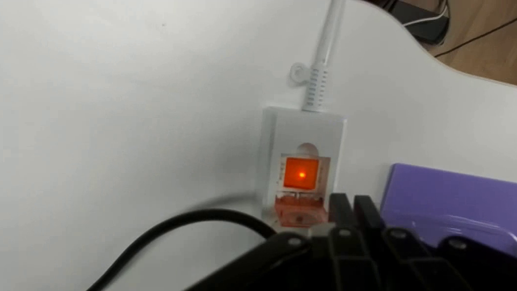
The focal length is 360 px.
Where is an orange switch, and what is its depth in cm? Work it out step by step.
Pixel: (302, 167)
Opposite edges: (284, 171), (316, 175)
Size in the image = √((316 - 284)² + (175 - 171)²) = 32 px
Real size ≈ 2.3 cm
Distance from the camera = focal length × real size / size in the image = 360 × 2.3 / 32 = 25.9 cm
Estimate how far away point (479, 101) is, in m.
0.280
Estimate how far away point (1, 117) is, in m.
0.217
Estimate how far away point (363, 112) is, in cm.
26.3
